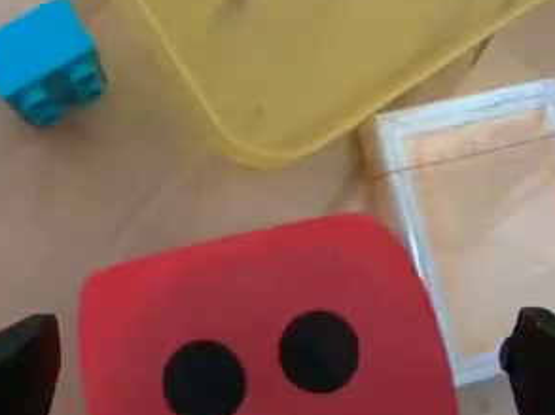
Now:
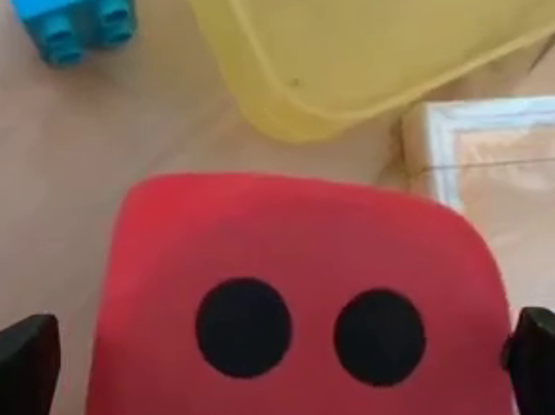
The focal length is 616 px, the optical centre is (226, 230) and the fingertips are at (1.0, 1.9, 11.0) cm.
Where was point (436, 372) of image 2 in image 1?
[378, 367]
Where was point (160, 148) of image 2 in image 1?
[142, 189]
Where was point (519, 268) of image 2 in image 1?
[480, 250]
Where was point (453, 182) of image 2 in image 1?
[410, 183]
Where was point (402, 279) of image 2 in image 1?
[330, 299]
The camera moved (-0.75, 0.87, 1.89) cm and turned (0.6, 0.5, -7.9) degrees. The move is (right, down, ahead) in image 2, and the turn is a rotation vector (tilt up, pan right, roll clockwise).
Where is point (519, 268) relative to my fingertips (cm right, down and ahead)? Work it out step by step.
Match in image 1: (480, 250)
Lens distortion: small
Corrected for the turn = (480, 250) rotated by (-0.6, -0.5, 7.9) degrees = (468, 291)
Parallax in x = 468 − 519 = -51 px
Pixels from centre = 468 − 226 = 242 px
Depth = (focal length × move right − pixels from centre × move ahead) / parallax = (616 × (-0.75) − 242 × 1.89) / (-51) = (-462 − 457.38) / (-51) = -919.38 / (-51) = 18.0 cm
Right of the camera = (x − centre x) × depth / focal length = (519 − 226) × 18.0 / 616 = 8.6 cm
Down from the camera = (y − centre y) × depth / focal length = (268 − 230) × 18.0 / 616 = 1.1 cm
Offset = (right, down, depth) − fingertips = (8.6, 1.1, 18.0) − (1.0, 1.9, 11.0) = (7.6, -0.8, 7.0) cm
Would the fingertips close on that exact spot? no
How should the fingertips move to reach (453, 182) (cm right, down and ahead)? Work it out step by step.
Match in image 1: (410, 183)
Lens distortion: small
Corrected for the turn = (410, 183) rotated by (-0.6, -0.5, 7.9) degrees = (408, 215)
Parallax in x = 408 − 453 = -45 px
Pixels from centre = 408 − 226 = 182 px
Depth = (focal length × move right − pixels from centre × move ahead) / parallax = (616 × (-0.75) − 182 × 1.89) / (-45) = (-462 − 343.98) / (-45) = -805.98 / (-45) = 17.9 cm
Right of the camera = (x − centre x) × depth / focal length = (453 − 226) × 17.9 / 616 = 6.6 cm
Down from the camera = (y − centre y) × depth / focal length = (182 − 230) × 17.9 / 616 = -1.4 cm
Offset = (right, down, depth) − fingertips = (6.6, -1.4, 17.9) − (1.0, 1.9, 11.0) = (5.6, -3.3, 6.9) cm
Would the fingertips close on that exact spot? no
